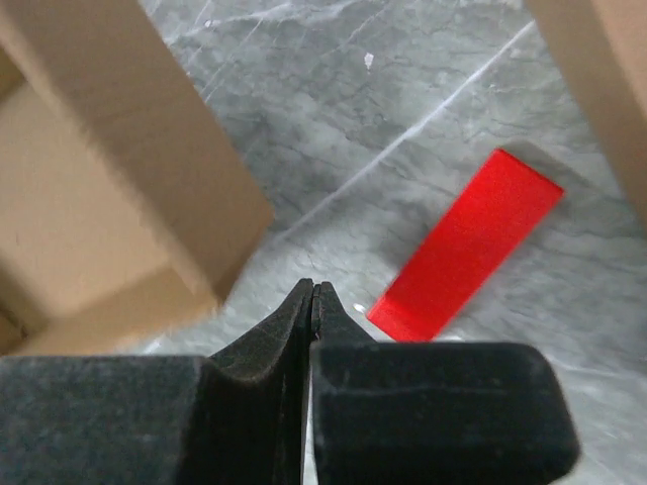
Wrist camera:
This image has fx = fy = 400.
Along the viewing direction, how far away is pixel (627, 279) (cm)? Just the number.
14.7

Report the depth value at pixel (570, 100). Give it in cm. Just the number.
14.1

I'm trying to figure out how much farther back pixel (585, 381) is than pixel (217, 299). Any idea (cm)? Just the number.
4.5

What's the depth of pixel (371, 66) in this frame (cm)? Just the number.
16.2

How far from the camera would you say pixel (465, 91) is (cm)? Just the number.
15.2

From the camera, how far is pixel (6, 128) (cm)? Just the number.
16.7

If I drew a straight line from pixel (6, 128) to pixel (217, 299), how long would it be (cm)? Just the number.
13.3

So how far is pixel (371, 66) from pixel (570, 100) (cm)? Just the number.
7.5

